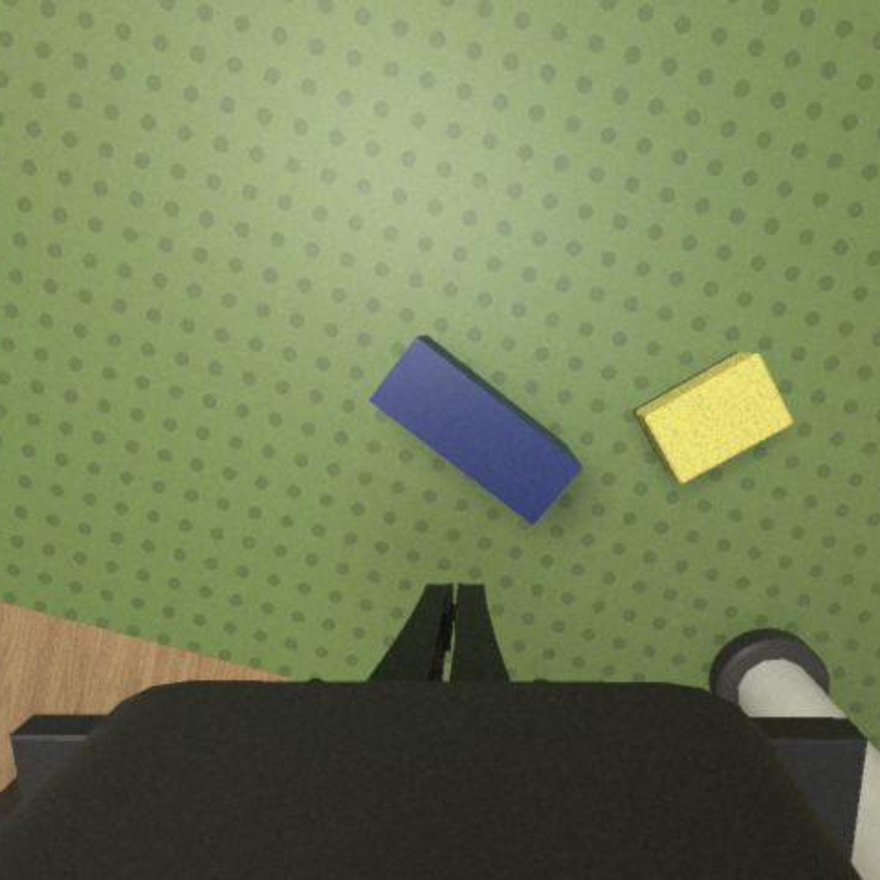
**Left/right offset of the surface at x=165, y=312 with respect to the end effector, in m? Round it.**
left: 0.23 meters

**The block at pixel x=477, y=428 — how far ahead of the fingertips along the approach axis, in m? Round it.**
about 0.22 meters

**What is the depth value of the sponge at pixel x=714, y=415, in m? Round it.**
about 0.40 meters

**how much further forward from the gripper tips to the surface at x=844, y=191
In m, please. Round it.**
about 0.30 meters

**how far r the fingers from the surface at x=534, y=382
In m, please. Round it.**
about 0.30 meters

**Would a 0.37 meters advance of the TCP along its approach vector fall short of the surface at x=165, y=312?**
no

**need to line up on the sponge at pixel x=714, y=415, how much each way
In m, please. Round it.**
right: 0.16 meters / up: 0.01 meters

